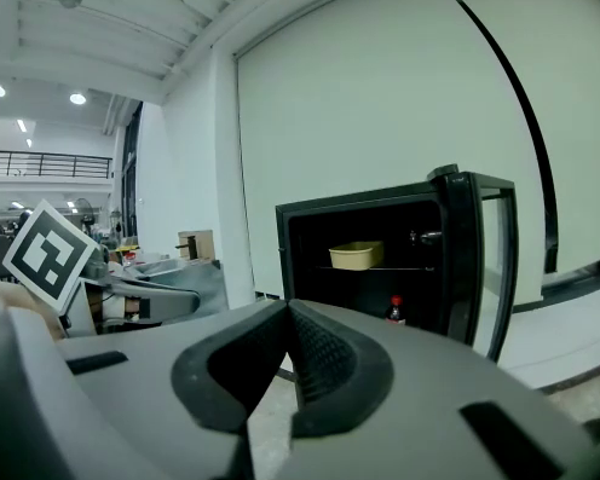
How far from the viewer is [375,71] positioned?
692 mm

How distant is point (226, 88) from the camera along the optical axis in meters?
1.114

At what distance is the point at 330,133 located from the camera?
89.2 centimetres

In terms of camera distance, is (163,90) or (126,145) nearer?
(163,90)

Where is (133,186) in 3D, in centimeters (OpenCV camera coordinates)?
(-392.4, -115.0, 320.2)

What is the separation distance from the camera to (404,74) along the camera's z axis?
628 mm

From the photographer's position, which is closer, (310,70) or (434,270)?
(434,270)

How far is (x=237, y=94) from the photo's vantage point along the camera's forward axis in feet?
3.919

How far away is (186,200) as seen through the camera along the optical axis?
1345 millimetres

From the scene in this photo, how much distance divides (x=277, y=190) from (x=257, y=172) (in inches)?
9.12

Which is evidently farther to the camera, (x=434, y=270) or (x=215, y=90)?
(x=215, y=90)

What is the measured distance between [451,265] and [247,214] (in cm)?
124.7

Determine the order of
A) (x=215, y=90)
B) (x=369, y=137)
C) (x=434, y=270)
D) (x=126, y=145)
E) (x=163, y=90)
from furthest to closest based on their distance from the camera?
(x=126, y=145), (x=163, y=90), (x=215, y=90), (x=369, y=137), (x=434, y=270)

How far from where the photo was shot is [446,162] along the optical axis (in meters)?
0.647

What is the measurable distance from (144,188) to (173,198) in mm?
1165

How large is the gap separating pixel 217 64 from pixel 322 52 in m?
0.915

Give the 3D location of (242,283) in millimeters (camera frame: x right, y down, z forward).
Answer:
(-417, 328, 1304)

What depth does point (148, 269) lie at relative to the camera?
1.037 meters

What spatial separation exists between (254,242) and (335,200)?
40.44 inches

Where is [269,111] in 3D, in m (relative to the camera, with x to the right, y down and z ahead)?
(-0.204, -0.886, 1.067)

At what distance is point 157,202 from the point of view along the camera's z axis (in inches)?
68.39

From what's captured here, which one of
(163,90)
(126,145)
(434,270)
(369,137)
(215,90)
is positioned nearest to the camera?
(434,270)

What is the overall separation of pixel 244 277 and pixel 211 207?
57.0cm
